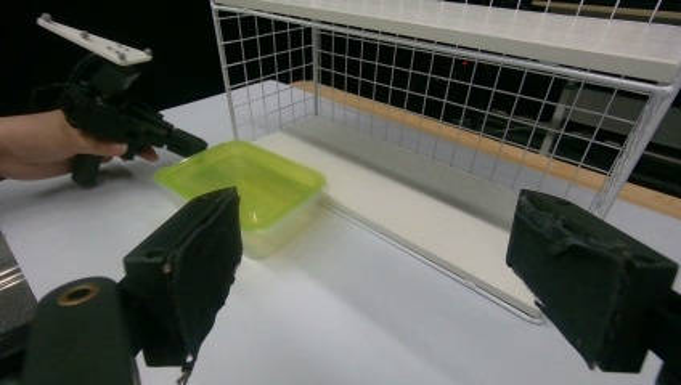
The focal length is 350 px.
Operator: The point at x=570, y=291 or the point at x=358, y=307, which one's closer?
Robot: The point at x=570, y=291.
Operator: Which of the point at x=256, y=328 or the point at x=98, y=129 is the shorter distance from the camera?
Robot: The point at x=256, y=328.
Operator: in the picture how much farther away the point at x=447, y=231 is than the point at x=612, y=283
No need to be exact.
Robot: 11 inches.
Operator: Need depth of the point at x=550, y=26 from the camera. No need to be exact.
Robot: 10 inches.
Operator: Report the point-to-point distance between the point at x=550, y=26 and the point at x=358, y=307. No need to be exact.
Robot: 10 inches.
